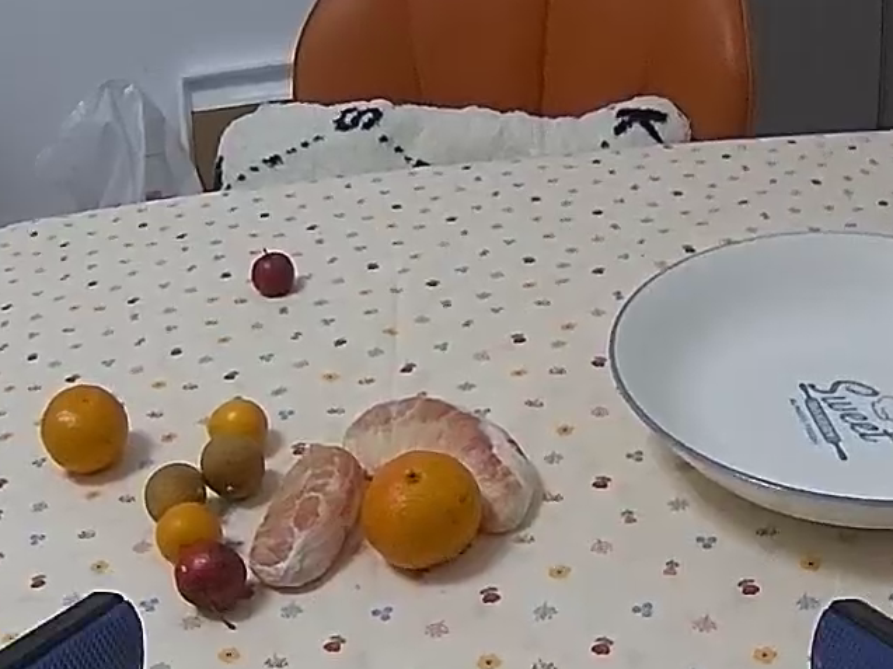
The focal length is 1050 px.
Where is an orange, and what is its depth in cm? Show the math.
Location: (422, 501)
Opposite edges: (362, 511), (481, 511)
Size in the image = 481 − 362 = 119 px
True size ≈ 4.1 cm
Distance = focal length × true size ÷ size in the image = 1050 × 4.1 ÷ 119 = 36.2 cm
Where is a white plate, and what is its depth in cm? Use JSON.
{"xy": [858, 380], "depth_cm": 43.1}
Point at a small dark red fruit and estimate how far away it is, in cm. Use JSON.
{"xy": [212, 577], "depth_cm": 34.7}
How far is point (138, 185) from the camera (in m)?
1.708
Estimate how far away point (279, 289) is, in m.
0.564
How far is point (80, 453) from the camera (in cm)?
42.2
